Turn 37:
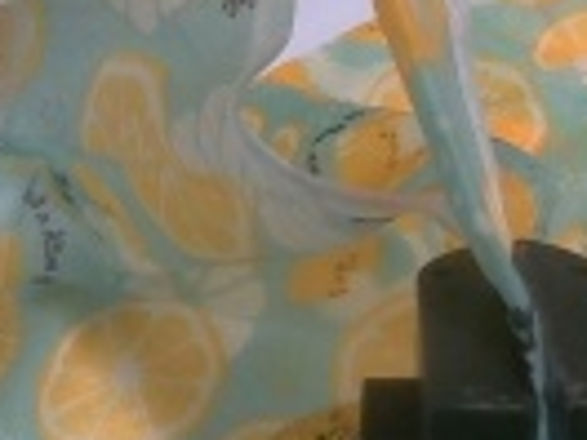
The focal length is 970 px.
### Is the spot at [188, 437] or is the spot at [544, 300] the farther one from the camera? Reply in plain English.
The spot at [188, 437] is farther.

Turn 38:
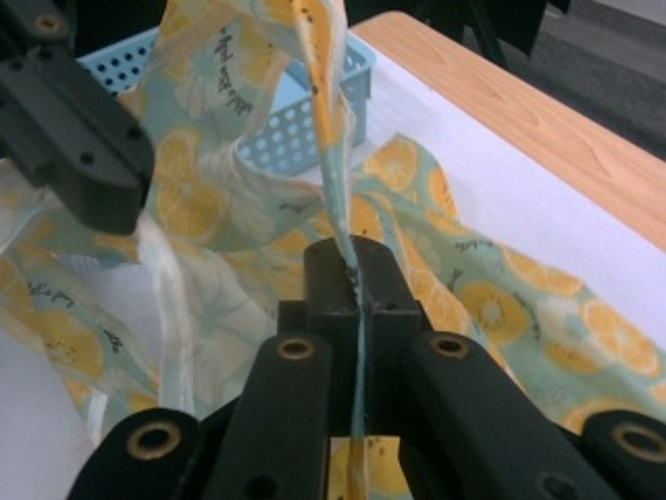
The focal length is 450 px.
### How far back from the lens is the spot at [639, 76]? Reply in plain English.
Roughly 57.1 in.

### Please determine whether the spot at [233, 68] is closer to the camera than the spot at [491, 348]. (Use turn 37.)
No.

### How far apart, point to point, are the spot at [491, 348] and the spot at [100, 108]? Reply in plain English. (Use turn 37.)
Roughly 5.4 in.

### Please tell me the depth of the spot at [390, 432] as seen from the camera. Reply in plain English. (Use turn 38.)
3.2 in from the camera.

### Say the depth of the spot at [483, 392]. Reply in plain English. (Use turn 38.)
The spot at [483, 392] sits about 2.5 in away.

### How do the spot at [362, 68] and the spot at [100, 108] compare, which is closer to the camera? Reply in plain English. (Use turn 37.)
The spot at [100, 108] is closer.

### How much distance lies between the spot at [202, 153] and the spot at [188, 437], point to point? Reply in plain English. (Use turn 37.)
About 2.8 in, straight-line.

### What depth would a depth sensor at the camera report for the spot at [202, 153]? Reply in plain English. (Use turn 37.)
That's 8.1 in.

